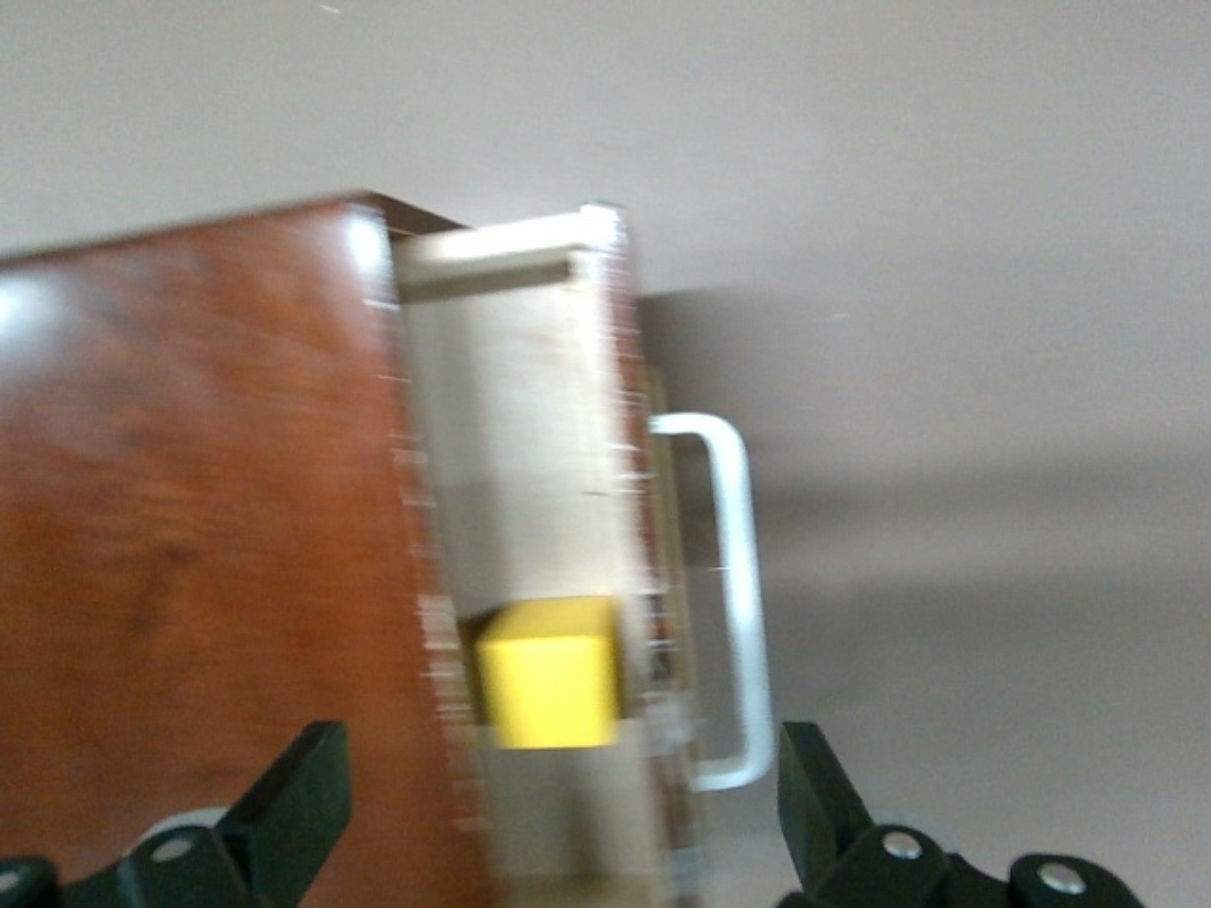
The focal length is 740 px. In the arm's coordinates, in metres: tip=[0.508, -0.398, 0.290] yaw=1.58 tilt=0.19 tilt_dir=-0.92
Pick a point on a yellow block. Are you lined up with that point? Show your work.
Yellow block: pixel (549, 674)
Where the gripper would land: (630, 567)
Error right in the picture ≈ -0.035 m
Error up in the picture ≈ -0.051 m
Picture right, in the arm's axes = (cos(yaw), sin(yaw)) = (cos(1.58), sin(1.58)) = (-0.009, 1.000)
Picture up, in the arm's axes = (-sin(yaw), cos(yaw)) = (-1.000, -0.009)
Move = error right × picture right + error up × picture up = -0.035 × (-0.009, 1.000) + (-0.051) × (-1.000, -0.009) = (0.051, -0.035) m
Target = tip + move = (0.508, -0.398) + (0.051, -0.035) = (0.559, -0.433) m
Length of the move = √(0.051² + (-0.035)²) = 0.062 m
Lined up (within 0.02 m)? 0.062 ≥ 0.02, so no
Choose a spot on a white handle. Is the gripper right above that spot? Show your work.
White handle: pixel (729, 596)
Where the gripper would land: (630, 567)
Error right in the picture ≈ 0.037 m
Error up in the picture ≈ -0.084 m
Picture right, in the arm's axes = (cos(yaw), sin(yaw)) = (cos(1.58), sin(1.58)) = (-0.009, 1.000)
Picture up, in the arm's axes = (-sin(yaw), cos(yaw)) = (-1.000, -0.009)
Move = error right × picture right + error up × picture up = 0.037 × (-0.009, 1.000) + (-0.084) × (-1.000, -0.009) = (0.084, 0.038) m
Target = tip + move = (0.508, -0.398) + (0.084, 0.038) = (0.592, -0.360) m
Length of the move = √(0.084² + 0.038²) = 0.092 m
Lined up (within 0.02 m)? 0.092 ≥ 0.02, so no
